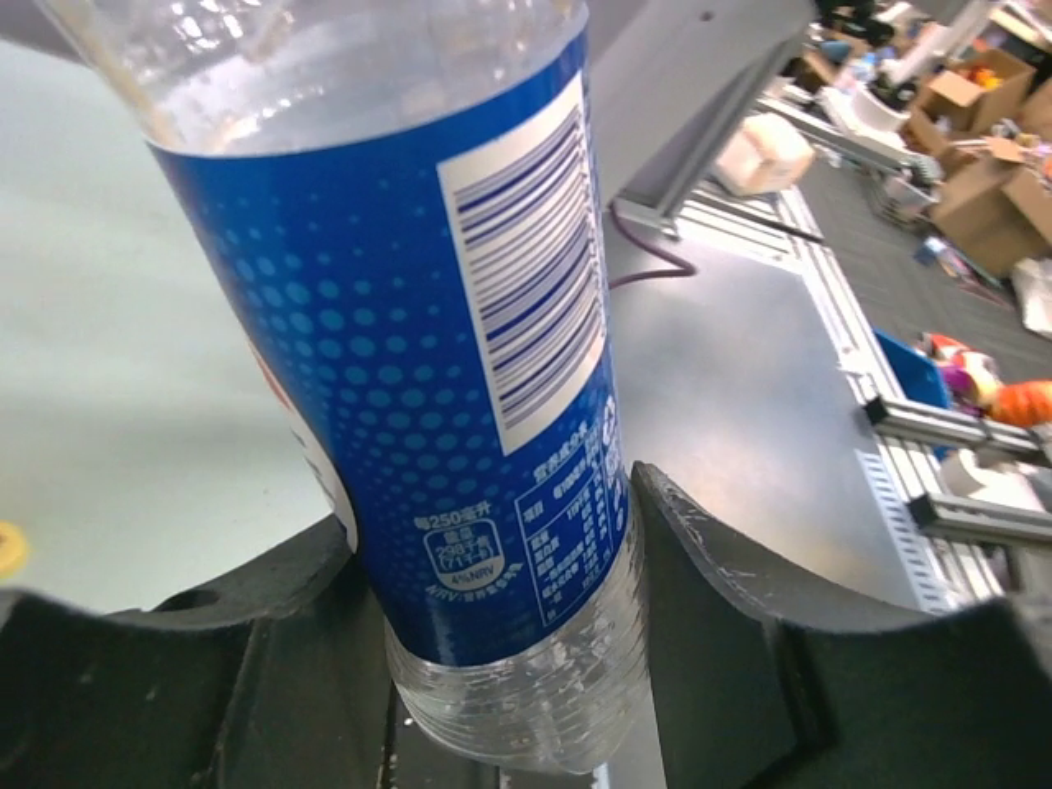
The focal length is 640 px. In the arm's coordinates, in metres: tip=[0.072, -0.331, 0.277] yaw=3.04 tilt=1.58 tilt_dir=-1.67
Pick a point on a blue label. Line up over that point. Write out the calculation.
Blue label: pixel (415, 278)
Where the gripper would land: (346, 733)
Offset right in the image ≈ -0.040 m (measured in the arm's xy plane; from this camera angle, the point appears right of the landing spot)
Offset up in the image ≈ -0.033 m (measured in the arm's xy plane; from this camera angle, the point appears above the landing spot)
Image right, in the arm's axes = (cos(yaw), sin(yaw)) = (cos(3.04), sin(3.04)) = (-0.995, 0.101)
Image up, in the arm's axes = (-sin(yaw), cos(yaw)) = (-0.101, -0.995)
Move = offset right × image right + offset up × image up = -0.040 × (-0.995, 0.101) + (-0.033) × (-0.101, -0.995) = (0.043, 0.029) m
New position = tip + move = (0.072, -0.331) + (0.043, 0.029) = (0.115, -0.302) m
Length of the move = √(0.043² + 0.029²) = 0.052 m
Lined up already (within 0.02 m)? 0.052 ≥ 0.02, so no
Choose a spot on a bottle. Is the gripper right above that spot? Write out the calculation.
Bottle: pixel (378, 168)
Where the gripper would land: (346, 733)
Offset right in the image ≈ -0.045 m (measured in the arm's xy plane; from this camera angle, the point appears right of the landing spot)
Offset up in the image ≈ -0.030 m (measured in the arm's xy plane; from this camera angle, the point appears above the landing spot)
Image right, in the arm's axes = (cos(yaw), sin(yaw)) = (cos(3.04), sin(3.04)) = (-0.995, 0.101)
Image up, in the arm's axes = (-sin(yaw), cos(yaw)) = (-0.101, -0.995)
Move = offset right × image right + offset up × image up = -0.045 × (-0.995, 0.101) + (-0.030) × (-0.101, -0.995) = (0.048, 0.025) m
New position = tip + move = (0.072, -0.331) + (0.048, 0.025) = (0.120, -0.306) m
Length of the move = √(0.048² + 0.025²) = 0.054 m
Lined up (within 0.02 m)? 0.054 ≥ 0.02, so no
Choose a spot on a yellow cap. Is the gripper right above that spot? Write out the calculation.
Yellow cap: pixel (12, 541)
Where the gripper would land: (346, 733)
Offset right in the image ≈ -0.185 m
Offset up in the image ≈ 0.072 m
Image right, in the arm's axes = (cos(yaw), sin(yaw)) = (cos(3.04), sin(3.04)) = (-0.995, 0.101)
Image up, in the arm's axes = (-sin(yaw), cos(yaw)) = (-0.101, -0.995)
Move = offset right × image right + offset up × image up = -0.185 × (-0.995, 0.101) + 0.072 × (-0.101, -0.995) = (0.177, -0.090) m
New position = tip + move = (0.072, -0.331) + (0.177, -0.090) = (0.249, -0.421) m
Length of the move = √(0.177² + (-0.090)²) = 0.199 m
Lined up (within 0.02 m)? 0.199 ≥ 0.02, so no
